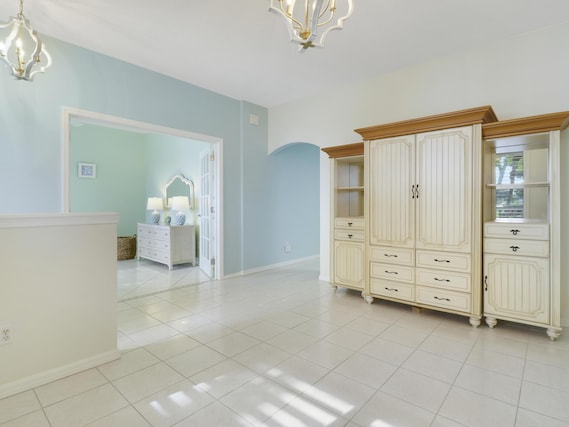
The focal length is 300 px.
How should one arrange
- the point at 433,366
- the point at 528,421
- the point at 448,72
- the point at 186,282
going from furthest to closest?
the point at 186,282
the point at 448,72
the point at 433,366
the point at 528,421

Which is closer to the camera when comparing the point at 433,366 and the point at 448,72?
the point at 433,366

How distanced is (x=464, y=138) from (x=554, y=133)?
0.64 metres

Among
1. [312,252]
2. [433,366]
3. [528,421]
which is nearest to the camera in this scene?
[528,421]

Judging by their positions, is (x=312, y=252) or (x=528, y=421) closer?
(x=528, y=421)

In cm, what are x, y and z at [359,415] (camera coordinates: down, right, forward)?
(106, 40, 156)

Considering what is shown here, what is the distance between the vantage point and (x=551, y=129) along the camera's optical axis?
2.35 metres

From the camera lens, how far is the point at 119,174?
6661mm

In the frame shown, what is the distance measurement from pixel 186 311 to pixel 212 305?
0.96 feet

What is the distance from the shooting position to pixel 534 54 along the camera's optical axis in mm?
2730

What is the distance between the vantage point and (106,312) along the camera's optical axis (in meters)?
2.22

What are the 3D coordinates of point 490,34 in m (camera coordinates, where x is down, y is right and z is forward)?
(-1.72, 1.98, 2.79)

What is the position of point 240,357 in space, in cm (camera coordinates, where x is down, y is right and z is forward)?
(106, -32, 220)

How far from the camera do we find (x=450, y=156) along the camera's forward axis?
2.76 m

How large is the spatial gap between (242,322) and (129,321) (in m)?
1.11

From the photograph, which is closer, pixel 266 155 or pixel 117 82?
pixel 117 82

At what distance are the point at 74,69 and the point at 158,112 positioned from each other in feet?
2.95

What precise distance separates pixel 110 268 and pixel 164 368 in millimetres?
819

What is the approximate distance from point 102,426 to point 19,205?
2.35 metres

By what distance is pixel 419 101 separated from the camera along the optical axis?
3.44m

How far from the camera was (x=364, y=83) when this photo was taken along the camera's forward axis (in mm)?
3902

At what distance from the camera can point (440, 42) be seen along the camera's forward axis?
2945 millimetres

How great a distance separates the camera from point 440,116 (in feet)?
8.94
